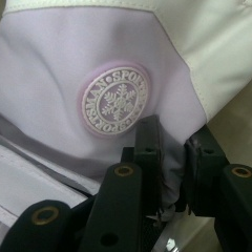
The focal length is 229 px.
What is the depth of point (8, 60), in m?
0.080
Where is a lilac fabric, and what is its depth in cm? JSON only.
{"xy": [45, 89], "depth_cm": 8.1}
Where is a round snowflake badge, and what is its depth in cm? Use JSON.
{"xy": [116, 99], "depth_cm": 8.4}
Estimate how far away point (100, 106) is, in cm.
8.4
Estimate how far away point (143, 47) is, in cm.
8.0
